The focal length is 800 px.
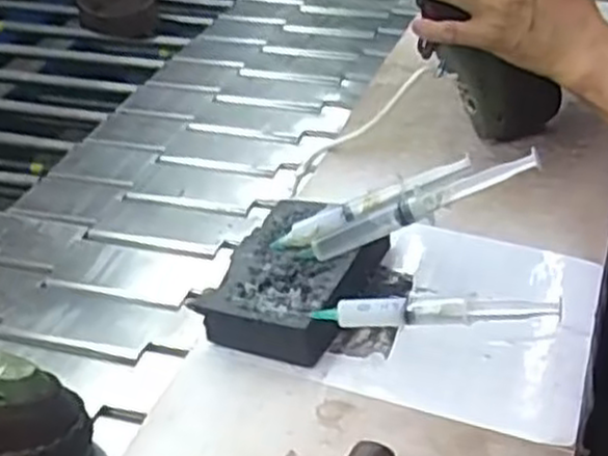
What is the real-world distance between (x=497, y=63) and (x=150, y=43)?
0.559m

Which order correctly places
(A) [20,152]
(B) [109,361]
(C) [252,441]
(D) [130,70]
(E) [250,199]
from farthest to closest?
(D) [130,70] → (A) [20,152] → (E) [250,199] → (B) [109,361] → (C) [252,441]

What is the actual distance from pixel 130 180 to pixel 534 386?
19.04 inches

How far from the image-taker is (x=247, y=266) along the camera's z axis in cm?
53.7

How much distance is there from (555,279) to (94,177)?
479 mm

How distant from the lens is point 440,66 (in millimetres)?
676

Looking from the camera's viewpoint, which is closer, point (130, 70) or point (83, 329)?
point (83, 329)

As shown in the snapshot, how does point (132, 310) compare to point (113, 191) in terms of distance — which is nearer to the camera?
point (132, 310)

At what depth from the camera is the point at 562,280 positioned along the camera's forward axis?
0.542m

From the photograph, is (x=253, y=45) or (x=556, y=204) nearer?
(x=556, y=204)

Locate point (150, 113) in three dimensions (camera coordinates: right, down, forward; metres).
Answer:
(-0.163, -0.122, 0.930)

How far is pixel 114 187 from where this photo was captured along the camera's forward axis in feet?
2.652

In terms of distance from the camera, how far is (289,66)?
0.989 metres

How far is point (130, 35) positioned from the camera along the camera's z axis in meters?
1.077

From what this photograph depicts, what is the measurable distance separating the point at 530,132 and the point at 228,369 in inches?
13.95

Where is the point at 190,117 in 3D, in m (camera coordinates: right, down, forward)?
(-0.117, -0.116, 0.907)

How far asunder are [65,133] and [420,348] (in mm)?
552

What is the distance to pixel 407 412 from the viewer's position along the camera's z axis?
46.4 cm

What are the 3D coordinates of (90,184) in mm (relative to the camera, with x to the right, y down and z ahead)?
(-199, -39, 816)

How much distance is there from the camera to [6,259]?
737mm

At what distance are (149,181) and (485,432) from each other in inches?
18.68

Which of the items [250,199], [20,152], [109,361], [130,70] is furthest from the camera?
[130,70]

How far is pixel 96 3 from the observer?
108.8 cm
